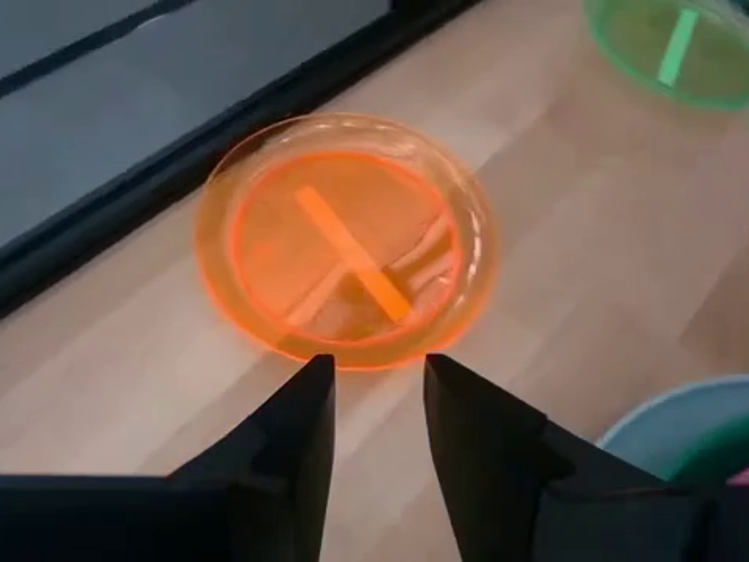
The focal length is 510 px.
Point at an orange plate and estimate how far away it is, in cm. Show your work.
Location: (345, 241)
Edge pixels: (197, 241), (493, 241)
Span in the image = 493 - 197 = 296 px
Actual span ~ 16.0 cm
Depth = focal length * actual span / span in the image = 510 * 16.0 / 296 = 27.6 cm
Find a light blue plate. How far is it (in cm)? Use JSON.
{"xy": [663, 428], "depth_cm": 22.9}
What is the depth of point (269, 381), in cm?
23.4
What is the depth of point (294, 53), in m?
0.356
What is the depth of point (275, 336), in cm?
24.4
